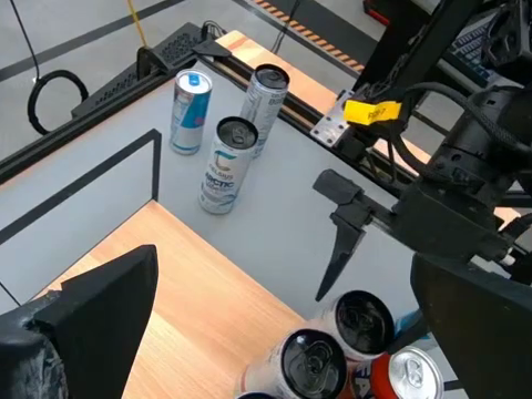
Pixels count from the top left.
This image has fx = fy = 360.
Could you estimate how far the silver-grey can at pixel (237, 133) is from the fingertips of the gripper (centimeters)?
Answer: Approximately 35.5cm.
